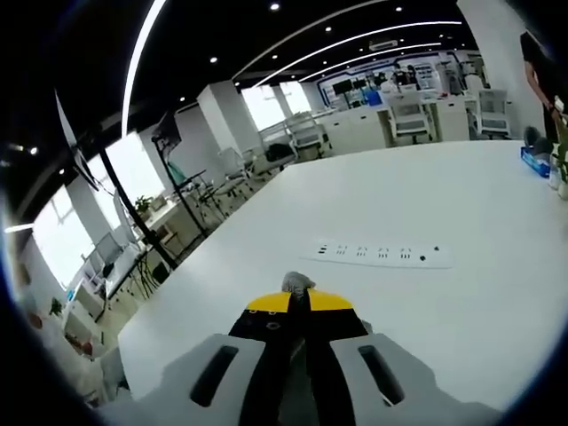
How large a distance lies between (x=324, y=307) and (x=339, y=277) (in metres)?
0.241

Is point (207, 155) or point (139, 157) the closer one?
point (139, 157)

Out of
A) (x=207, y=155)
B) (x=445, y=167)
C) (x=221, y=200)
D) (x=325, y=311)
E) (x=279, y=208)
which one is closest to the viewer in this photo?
(x=325, y=311)

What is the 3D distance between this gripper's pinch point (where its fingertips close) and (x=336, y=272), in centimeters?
21.7

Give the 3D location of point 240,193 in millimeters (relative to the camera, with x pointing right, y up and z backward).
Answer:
(-985, 268, -3341)

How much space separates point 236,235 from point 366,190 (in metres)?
0.437

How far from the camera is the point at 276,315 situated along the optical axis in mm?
82

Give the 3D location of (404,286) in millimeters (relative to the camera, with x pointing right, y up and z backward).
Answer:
(171, -122, -238)

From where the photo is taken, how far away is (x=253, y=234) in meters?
0.565

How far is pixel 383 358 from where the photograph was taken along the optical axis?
0.042 meters

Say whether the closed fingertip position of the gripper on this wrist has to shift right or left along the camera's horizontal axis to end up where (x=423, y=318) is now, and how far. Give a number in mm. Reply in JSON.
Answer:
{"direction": "right", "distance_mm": 166}

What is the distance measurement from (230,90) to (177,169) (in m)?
3.421

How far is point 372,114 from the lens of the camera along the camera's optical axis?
6.880ft

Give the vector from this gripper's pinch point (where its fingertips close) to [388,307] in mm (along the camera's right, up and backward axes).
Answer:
(126, -90, -94)

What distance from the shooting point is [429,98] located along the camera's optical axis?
1724mm

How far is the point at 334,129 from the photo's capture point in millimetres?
2497

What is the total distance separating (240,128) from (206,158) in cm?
127.3

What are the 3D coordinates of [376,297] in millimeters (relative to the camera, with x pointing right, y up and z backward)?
(127, -138, -245)

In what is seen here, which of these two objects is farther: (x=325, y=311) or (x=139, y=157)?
(x=139, y=157)

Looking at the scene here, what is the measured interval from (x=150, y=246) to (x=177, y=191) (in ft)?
3.927

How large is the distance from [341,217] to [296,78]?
7.057 m

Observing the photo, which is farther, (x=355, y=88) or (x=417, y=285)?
(x=355, y=88)

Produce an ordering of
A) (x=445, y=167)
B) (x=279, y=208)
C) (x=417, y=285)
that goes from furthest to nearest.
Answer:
(x=279, y=208) > (x=445, y=167) > (x=417, y=285)

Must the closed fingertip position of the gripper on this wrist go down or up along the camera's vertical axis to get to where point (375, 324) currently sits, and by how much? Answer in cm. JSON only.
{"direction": "down", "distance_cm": 10.8}

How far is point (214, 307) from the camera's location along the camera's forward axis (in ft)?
1.151

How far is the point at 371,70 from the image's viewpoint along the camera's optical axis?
4.776m

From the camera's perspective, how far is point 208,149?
4501 millimetres
